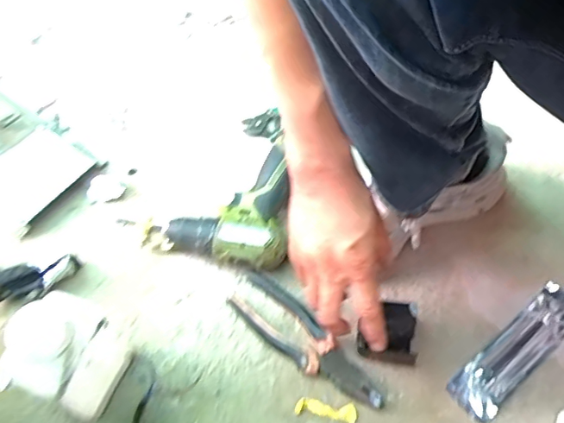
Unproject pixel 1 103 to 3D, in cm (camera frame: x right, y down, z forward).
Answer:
(-40.9, -15.8, 72.4)

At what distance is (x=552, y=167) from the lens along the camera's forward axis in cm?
64.2

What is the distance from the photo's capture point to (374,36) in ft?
0.837

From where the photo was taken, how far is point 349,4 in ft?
0.799

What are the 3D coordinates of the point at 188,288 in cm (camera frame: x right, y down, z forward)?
(-10.9, 9.0, 57.9)

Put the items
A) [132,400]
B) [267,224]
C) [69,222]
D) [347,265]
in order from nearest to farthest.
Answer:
[347,265] < [132,400] < [267,224] < [69,222]

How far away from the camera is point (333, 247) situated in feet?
1.452

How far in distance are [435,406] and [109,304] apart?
1.199 ft

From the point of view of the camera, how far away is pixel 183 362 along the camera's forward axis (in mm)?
529

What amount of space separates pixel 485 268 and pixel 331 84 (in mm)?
341

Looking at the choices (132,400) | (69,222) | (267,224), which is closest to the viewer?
(132,400)

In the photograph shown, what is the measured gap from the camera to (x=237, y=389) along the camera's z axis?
0.513m

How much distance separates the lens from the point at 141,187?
0.688 meters

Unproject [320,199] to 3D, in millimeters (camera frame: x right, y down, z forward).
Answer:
(35, -11, 449)

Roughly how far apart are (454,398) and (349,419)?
0.109m

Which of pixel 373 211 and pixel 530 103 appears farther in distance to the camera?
pixel 530 103

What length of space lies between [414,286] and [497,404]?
0.145 metres

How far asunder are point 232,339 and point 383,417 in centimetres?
17.4

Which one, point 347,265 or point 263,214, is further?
point 263,214

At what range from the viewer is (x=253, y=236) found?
0.557m

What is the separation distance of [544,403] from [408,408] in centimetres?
13.6

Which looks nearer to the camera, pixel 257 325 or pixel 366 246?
pixel 366 246

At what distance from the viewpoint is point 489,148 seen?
532 millimetres
